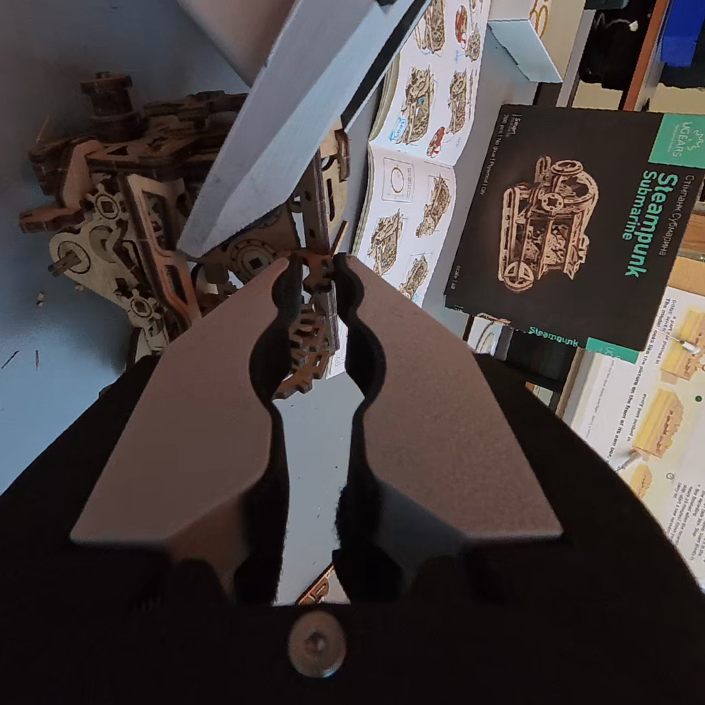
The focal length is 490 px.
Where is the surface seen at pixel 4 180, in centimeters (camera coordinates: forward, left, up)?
(12.7, 9.8, 4.8)

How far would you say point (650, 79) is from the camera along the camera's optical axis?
5.459 feet

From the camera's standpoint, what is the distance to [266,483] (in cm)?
7.3

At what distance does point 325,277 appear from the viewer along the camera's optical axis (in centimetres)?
13.9

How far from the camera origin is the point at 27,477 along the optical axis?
0.071 meters

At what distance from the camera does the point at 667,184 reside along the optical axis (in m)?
0.388

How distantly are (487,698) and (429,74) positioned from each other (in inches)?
12.56

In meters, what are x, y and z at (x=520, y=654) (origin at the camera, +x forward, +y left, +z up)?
(0.054, -0.017, -0.030)

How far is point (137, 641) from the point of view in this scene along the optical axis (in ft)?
0.172

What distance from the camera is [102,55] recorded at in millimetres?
136

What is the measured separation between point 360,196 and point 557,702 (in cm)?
27.2

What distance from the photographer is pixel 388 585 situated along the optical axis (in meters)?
0.397

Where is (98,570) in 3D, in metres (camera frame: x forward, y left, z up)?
(0.062, 0.032, -0.027)

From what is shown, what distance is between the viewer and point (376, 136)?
272mm
